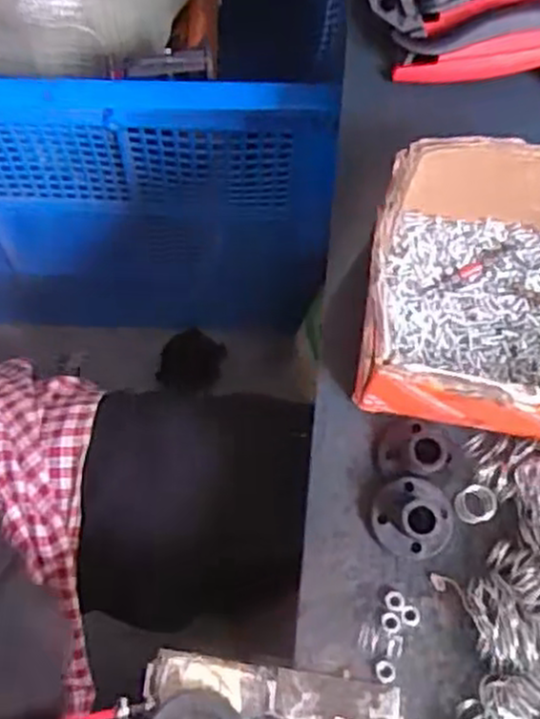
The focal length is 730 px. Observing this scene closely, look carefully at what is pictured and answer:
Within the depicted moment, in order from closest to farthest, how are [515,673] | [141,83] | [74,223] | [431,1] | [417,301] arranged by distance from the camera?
[515,673], [417,301], [431,1], [141,83], [74,223]

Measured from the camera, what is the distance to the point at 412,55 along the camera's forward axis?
49.7cm

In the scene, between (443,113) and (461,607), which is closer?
(461,607)

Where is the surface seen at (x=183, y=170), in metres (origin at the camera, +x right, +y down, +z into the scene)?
(-0.085, -0.187, 0.709)

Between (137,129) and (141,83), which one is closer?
(141,83)

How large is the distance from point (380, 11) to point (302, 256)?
377 mm

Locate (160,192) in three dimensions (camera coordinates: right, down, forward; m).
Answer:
(-0.114, -0.174, 0.748)

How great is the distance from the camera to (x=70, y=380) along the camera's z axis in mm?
542

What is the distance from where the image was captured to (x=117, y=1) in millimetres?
651

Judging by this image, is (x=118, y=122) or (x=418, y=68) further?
(x=118, y=122)

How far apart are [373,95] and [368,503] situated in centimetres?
28.5

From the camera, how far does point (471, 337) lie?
43.2 centimetres

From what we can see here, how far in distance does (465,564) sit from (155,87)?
0.423m

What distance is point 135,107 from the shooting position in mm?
591

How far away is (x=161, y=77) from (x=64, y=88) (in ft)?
0.263

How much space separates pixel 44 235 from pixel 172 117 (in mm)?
291

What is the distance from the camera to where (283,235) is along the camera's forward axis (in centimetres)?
81.0

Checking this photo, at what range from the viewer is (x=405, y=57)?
0.500 m

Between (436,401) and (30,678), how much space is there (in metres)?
0.235

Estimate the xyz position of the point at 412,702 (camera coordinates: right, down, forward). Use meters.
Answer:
(0.070, 0.172, 0.384)

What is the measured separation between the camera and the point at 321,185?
725mm

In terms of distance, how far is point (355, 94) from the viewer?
51.9cm

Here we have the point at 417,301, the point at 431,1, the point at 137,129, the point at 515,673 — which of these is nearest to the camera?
the point at 515,673
